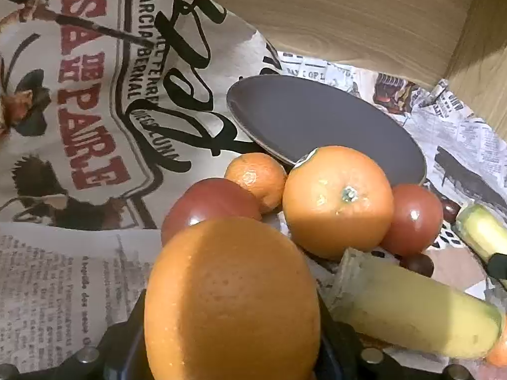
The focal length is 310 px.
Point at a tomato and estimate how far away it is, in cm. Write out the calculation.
Location: (212, 196)
Edges: (165, 216), (252, 194)
Size in pixels = sqrt((252 - 165)^2 + (216 - 194)^2) = 90 px
True size ≈ 4.2 cm
Distance = focal length * true size / size in pixels = 310 * 4.2 / 90 = 14.5 cm
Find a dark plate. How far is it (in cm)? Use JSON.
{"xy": [293, 115], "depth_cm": 27.5}
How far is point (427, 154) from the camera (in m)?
0.299
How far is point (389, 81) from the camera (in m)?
0.408
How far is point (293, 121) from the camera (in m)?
0.267
